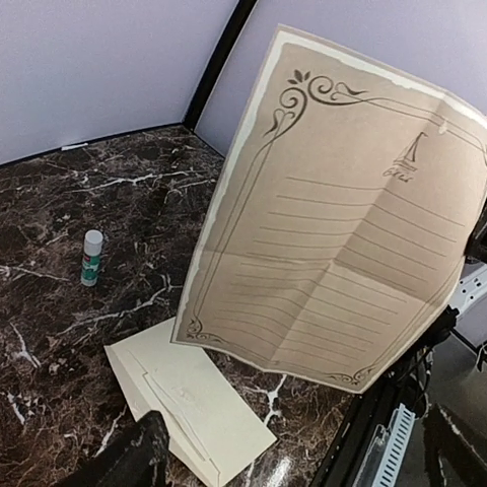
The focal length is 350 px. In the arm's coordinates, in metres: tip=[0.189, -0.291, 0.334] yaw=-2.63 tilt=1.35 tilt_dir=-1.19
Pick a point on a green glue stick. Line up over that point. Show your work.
Green glue stick: at (93, 238)
Where the gripper would land: below the picture
Gap right in the picture ≈ -0.151 m
Gap up in the picture ≈ 0.264 m
Picture right, in the arm's axes = (cos(yaw), sin(yaw)) = (cos(-2.63), sin(-2.63)) = (-0.872, -0.490)
Picture up, in the arm's axes = (-sin(yaw), cos(yaw)) = (0.490, -0.872)
Move = gap right * picture right + gap up * picture up = -0.151 * (-0.872, -0.490) + 0.264 * (0.490, -0.872) = (0.261, -0.156) m
Goal = tip + move = (0.189, -0.291) + (0.261, -0.156) = (0.450, -0.447) m
Length of the move = sqrt(0.261^2 + (-0.156)^2) = 0.304 m
Lined up before moving (within 0.02 m)? 0.304 >= 0.02, so no
